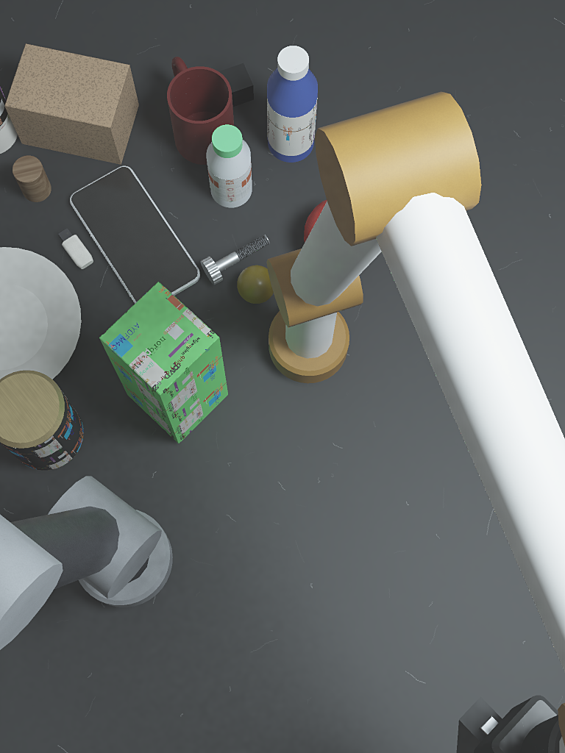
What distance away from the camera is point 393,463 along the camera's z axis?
1.077m

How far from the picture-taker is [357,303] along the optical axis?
92.9 cm

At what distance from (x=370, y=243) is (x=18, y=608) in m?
0.304

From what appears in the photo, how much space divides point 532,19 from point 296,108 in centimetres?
34.7

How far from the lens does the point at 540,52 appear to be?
1212mm

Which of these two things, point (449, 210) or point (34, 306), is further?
point (34, 306)

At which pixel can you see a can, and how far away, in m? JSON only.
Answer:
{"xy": [38, 420], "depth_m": 0.973}

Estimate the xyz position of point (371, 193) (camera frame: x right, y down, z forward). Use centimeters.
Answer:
(4.3, -9.0, 52.4)

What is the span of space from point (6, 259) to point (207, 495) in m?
0.328

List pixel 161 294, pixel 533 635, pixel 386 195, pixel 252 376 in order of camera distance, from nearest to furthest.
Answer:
pixel 386 195 < pixel 161 294 < pixel 533 635 < pixel 252 376

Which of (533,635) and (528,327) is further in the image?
(528,327)

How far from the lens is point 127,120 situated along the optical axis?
1.153 metres

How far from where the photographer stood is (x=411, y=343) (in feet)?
3.651

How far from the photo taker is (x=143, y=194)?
1.149 m

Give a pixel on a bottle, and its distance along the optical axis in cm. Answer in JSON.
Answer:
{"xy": [291, 106], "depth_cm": 106.1}

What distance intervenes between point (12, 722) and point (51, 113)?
0.601 meters

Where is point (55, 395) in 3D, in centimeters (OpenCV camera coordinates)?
(-20.8, 1.8, 98.0)

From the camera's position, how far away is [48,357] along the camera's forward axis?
3.590 ft

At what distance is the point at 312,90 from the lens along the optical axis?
3.474 ft
